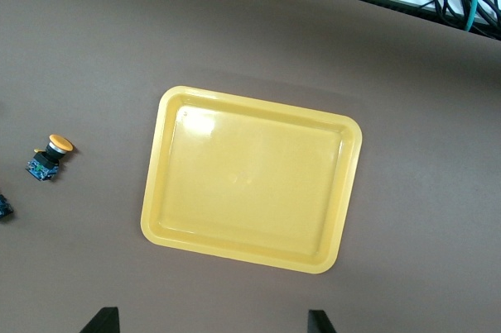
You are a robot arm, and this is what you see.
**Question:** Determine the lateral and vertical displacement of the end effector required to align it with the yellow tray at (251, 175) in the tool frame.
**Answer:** Right by 3.7 centimeters, then up by 5.5 centimeters

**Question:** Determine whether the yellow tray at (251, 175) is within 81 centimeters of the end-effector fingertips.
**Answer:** Yes

